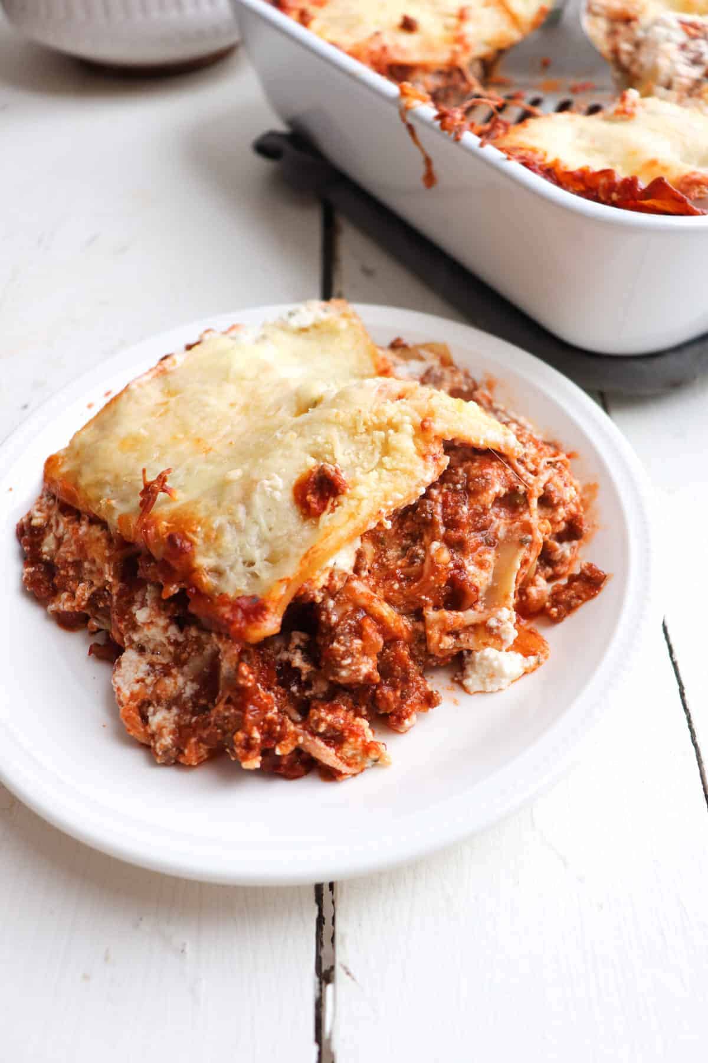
Depth estimate for pixel 697,744, please. Answer in cm. Just the number. Answer: 39.8
Depth of the slice of lasagna at 302,543 from the viewer (cm)? Just the number. Answer: 36.5
Estimate the distance from the camera to pixel 378,714. Answer in cm. Just the number. Answer: 38.3
What distance is pixel 384,695 from the camera at (cm)? Just the number. Answer: 37.7
